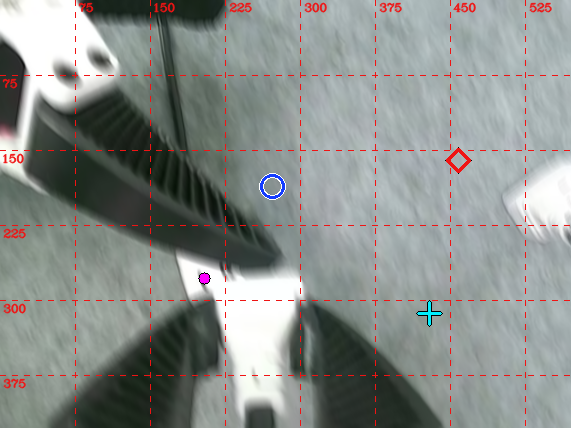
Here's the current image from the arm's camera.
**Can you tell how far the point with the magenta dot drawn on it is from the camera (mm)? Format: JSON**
{"estimate_mm": 262}

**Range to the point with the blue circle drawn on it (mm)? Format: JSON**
{"estimate_mm": 293}

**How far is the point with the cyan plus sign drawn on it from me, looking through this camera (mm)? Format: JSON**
{"estimate_mm": 325}

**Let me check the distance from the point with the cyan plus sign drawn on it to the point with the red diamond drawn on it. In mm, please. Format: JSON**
{"estimate_mm": 100}

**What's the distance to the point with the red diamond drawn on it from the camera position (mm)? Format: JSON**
{"estimate_mm": 331}

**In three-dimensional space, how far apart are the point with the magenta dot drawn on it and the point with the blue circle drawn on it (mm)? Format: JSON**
{"estimate_mm": 67}

